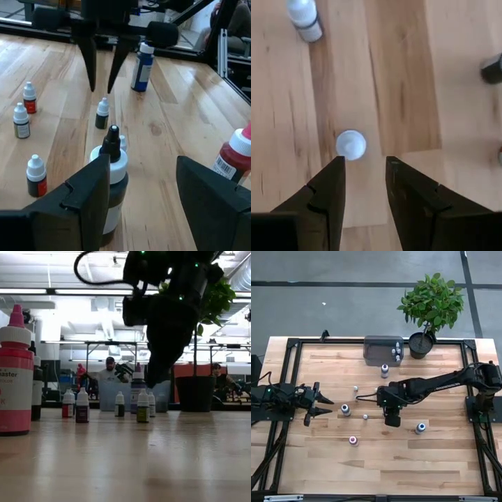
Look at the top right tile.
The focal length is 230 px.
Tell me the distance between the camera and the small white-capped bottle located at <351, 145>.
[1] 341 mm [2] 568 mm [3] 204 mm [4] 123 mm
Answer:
4
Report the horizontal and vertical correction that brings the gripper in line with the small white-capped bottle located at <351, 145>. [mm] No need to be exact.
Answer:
8 mm to the left and 3 mm up.
